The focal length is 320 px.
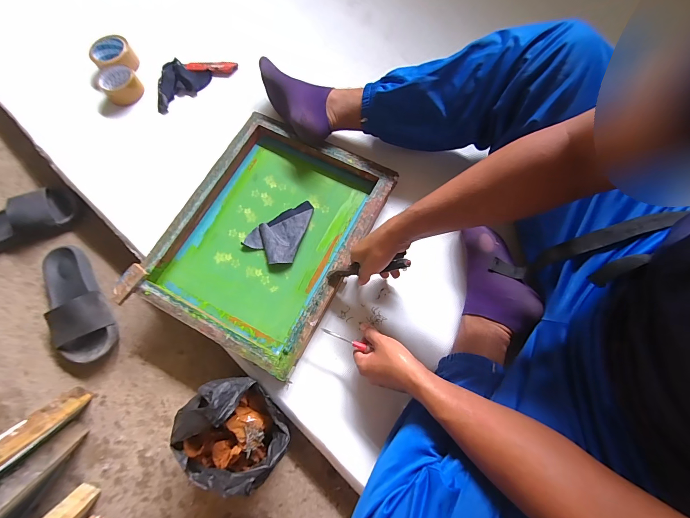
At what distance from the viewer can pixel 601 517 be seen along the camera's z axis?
292mm

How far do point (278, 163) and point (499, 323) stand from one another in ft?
1.781

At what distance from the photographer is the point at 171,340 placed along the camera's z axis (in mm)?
679

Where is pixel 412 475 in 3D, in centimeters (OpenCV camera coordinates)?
(9.0, 28.8, 42.4)

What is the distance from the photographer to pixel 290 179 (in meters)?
0.697

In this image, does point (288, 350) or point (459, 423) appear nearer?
point (459, 423)

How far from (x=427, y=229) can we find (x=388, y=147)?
31.7 cm

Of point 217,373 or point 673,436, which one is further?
point 217,373

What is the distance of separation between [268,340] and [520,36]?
2.172 feet

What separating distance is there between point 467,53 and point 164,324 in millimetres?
784

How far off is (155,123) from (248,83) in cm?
23.8

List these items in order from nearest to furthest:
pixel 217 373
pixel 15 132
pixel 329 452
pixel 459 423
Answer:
pixel 459 423 < pixel 329 452 < pixel 217 373 < pixel 15 132

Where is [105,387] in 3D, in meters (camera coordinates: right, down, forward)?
(-0.489, 0.263, 0.652)

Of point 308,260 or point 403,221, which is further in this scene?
point 308,260

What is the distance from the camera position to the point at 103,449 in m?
0.620

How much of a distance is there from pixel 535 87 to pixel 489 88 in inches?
2.78

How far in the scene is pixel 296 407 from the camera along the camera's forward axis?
57.0 centimetres

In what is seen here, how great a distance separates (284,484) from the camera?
59.9 cm

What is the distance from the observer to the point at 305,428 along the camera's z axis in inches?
22.22

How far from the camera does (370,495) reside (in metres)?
0.442

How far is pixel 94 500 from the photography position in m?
0.573

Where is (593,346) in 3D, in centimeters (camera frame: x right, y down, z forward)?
(30.8, 10.8, 39.5)

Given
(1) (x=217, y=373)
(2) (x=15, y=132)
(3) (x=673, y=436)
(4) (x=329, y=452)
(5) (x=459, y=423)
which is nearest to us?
(3) (x=673, y=436)
